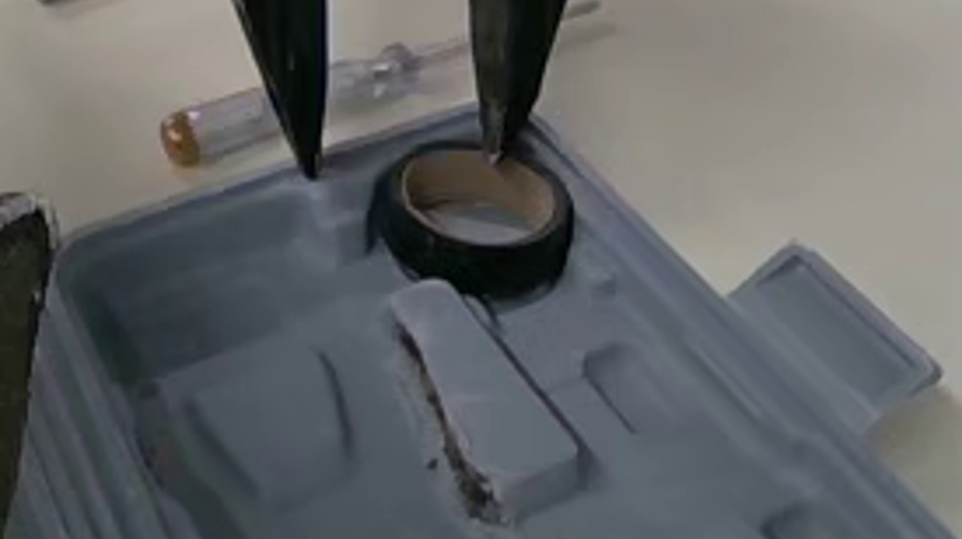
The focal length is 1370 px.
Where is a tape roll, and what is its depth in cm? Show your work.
Location: (435, 180)
Edge pixels: (374, 196), (568, 244)
Apparent span = √((568 - 374)² + (244 - 196)²) = 200 px
Real span ≈ 4.0 cm
Distance from the camera = focal length × real span / apparent span = 1370 × 4.0 / 200 = 27.4 cm
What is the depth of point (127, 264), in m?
0.277
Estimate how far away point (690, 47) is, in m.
0.357
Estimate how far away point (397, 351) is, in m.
0.263
